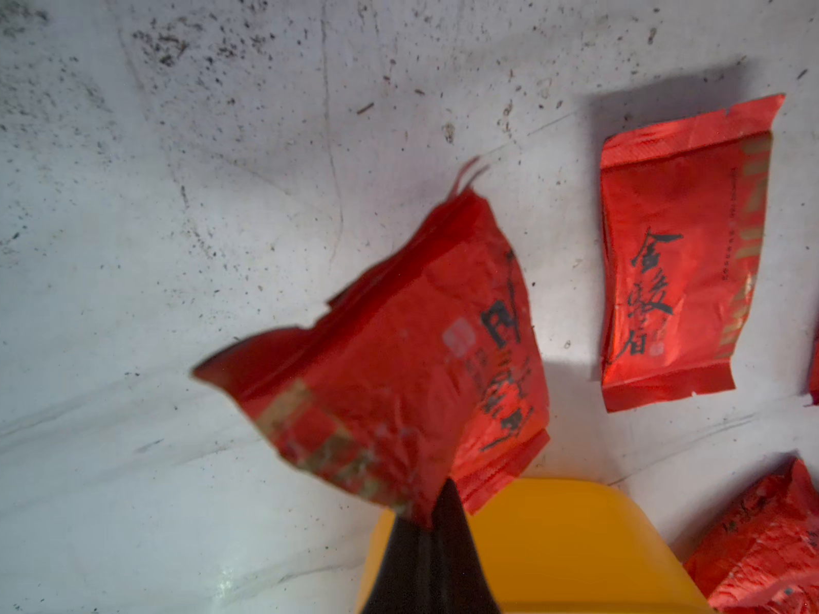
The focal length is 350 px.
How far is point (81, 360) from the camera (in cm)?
14.8
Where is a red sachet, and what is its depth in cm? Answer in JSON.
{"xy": [684, 173], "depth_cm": 11.4}
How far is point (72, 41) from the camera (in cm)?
10.6
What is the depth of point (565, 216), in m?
0.130
